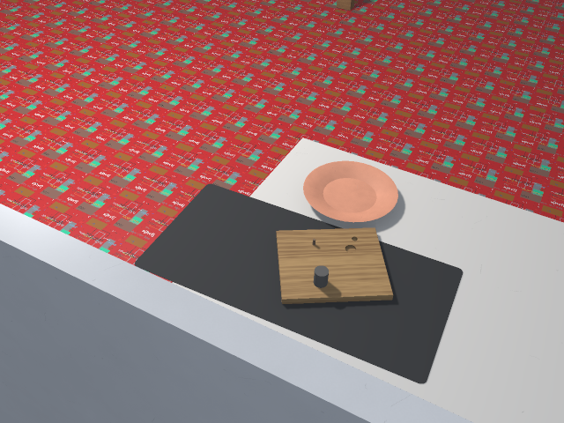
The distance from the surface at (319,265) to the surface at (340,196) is 0.23 metres.
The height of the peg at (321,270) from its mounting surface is 0.03 metres.
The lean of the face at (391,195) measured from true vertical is 73°.
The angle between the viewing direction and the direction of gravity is 48°.
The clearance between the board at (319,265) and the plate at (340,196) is 0.01 metres.
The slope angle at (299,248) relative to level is 0°.
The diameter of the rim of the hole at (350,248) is 0.02 metres.
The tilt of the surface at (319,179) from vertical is 71°.
